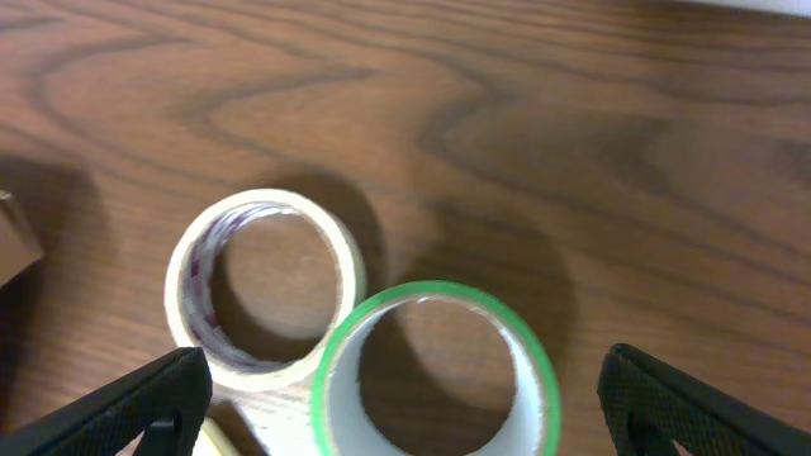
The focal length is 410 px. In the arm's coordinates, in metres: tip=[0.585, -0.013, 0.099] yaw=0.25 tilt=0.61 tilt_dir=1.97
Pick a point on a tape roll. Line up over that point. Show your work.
Tape roll: at (347, 435)
Spot straight below the gripper: (424, 336)
Error right in the image ≈ -0.030 m
Error up in the image ≈ -0.038 m
Image right, in the arm's axes = (cos(yaw), sin(yaw)) = (cos(0.25), sin(0.25)) = (0.969, 0.247)
Image up, in the arm's axes = (-sin(yaw), cos(yaw)) = (-0.247, 0.969)
Move = error right × image right + error up × image up = -0.030 × (0.969, 0.247) + (-0.038) × (-0.247, 0.969) = (-0.020, -0.044) m
New position = tip + move = (0.585, -0.013) + (-0.020, -0.044) = (0.565, -0.057) m
Distance to move = √((-0.020)² + (-0.044)²) = 0.048 m
Lined up already (within 0.02 m)? 0.048 ≥ 0.02, so no
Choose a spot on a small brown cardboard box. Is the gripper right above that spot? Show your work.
Small brown cardboard box: at (20, 252)
Spot straight below the gripper: (424, 336)
Error right in the image ≈ -0.214 m
Error up in the image ≈ 0.039 m
Image right, in the arm's axes = (cos(yaw), sin(yaw)) = (cos(0.25), sin(0.25)) = (0.969, 0.247)
Image up, in the arm's axes = (-sin(yaw), cos(yaw)) = (-0.247, 0.969)
Move = error right × image right + error up × image up = -0.214 × (0.969, 0.247) + 0.039 × (-0.247, 0.969) = (-0.217, -0.015) m
New position = tip + move = (0.585, -0.013) + (-0.217, -0.015) = (0.368, -0.028) m
Distance to move = √((-0.217)² + (-0.015)²) = 0.218 m
Lined up (within 0.02 m)? 0.218 ≥ 0.02, so no
